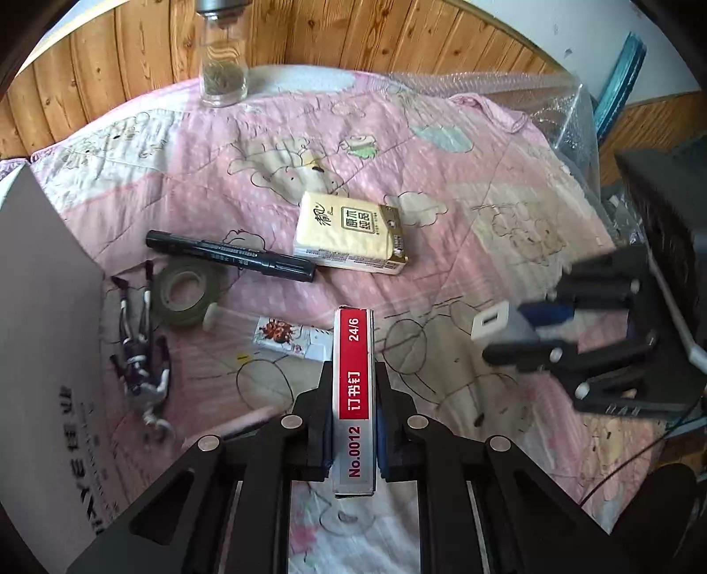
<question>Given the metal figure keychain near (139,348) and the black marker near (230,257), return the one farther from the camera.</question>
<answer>the black marker</answer>
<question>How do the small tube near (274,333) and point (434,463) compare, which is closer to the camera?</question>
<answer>point (434,463)</answer>
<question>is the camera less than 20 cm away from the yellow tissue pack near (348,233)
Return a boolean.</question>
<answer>true</answer>
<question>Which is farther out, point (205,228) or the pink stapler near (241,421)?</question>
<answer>point (205,228)</answer>
